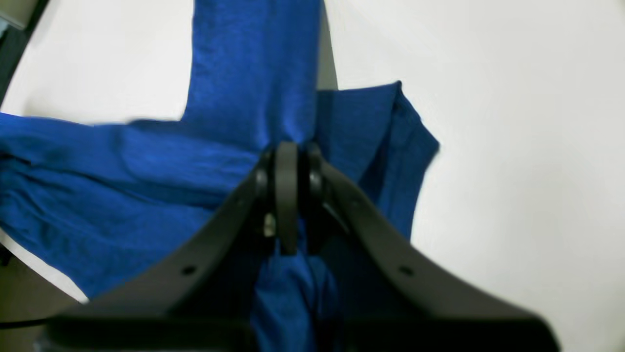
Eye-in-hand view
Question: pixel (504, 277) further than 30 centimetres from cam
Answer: Nope

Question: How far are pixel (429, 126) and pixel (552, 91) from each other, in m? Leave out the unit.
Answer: 0.068

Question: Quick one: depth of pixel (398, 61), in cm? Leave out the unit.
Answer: 19.1

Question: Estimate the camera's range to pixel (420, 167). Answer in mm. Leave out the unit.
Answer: 169

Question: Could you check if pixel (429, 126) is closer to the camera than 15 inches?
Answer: Yep

